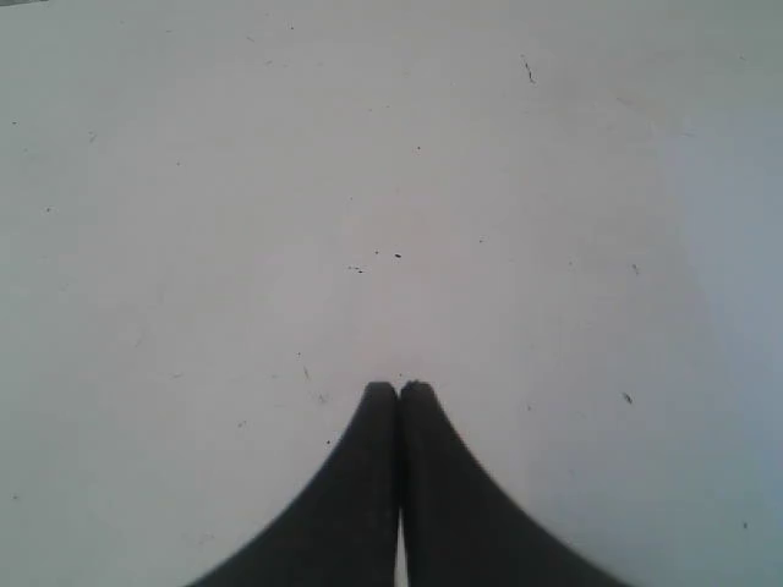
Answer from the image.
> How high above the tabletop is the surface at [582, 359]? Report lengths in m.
0.000
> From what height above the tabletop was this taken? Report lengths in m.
0.214
